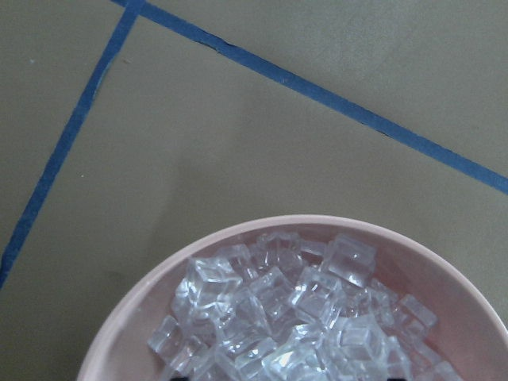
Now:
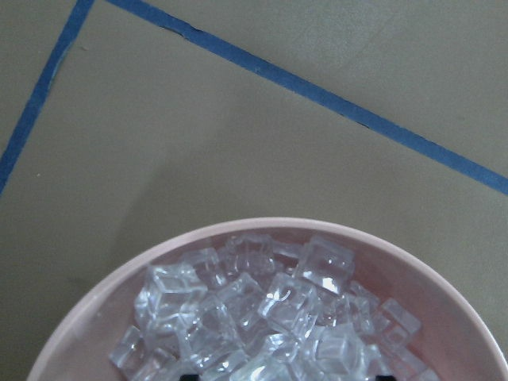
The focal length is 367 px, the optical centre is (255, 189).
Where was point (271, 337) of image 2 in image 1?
[297, 328]
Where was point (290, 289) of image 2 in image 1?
[316, 283]
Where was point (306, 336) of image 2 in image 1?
[331, 326]
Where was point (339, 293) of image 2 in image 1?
[362, 286]
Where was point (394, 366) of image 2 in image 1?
[412, 357]
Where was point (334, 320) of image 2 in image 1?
[356, 313]
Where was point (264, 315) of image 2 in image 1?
[294, 304]
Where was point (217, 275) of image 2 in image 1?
[248, 269]
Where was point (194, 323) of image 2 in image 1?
[228, 312]
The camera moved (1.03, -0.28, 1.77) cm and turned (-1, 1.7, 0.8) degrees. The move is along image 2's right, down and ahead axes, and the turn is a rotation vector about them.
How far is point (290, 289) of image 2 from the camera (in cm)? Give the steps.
Match in image 1: (316, 283)
Lens distortion: small
Without the rotation = (316, 283) rotated by (1, -1.7, -0.8) degrees = (306, 275)
Shift in x = 306 − 290 = 16 px
Pixels from centre = 306 − 255 = 51 px
Depth = (focal length × move right − pixels from centre × move ahead) / shift = (367 × 1.03 − 51 × 1.77) / 16 = (378.01 − 90.27) / 16 = 287.74 / 16 = 18.0 cm
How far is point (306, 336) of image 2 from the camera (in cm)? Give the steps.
Match in image 1: (331, 326)
Lens distortion: small
Without the rotation = (331, 326) rotated by (1, -1.7, -0.8) degrees = (321, 317)
Shift in y = 317 − 336 = -19 px
Pixels from centre = 317 − 189 = 128 px
Depth = (focal length × move down − pixels from centre × move ahead) / shift = (367 × (-0.28) − 128 × 1.77) / (-19) = (-102.76 − 226.56) / (-19) = -329.32 / (-19) = 17.3 cm
